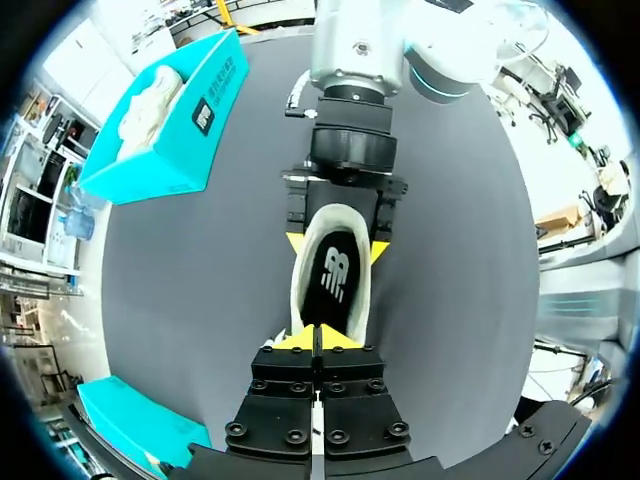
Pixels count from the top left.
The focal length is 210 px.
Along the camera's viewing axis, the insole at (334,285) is 0.238 m out.
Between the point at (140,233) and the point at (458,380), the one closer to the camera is the point at (458,380).
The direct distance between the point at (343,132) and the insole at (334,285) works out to 0.164 m.
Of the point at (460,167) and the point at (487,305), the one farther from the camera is the point at (460,167).
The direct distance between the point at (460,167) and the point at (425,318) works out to 0.268 m.
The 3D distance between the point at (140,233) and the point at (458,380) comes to 0.633 m.
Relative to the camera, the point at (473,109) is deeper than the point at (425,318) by 0.068 m.
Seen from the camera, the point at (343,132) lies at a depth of 0.129 m.
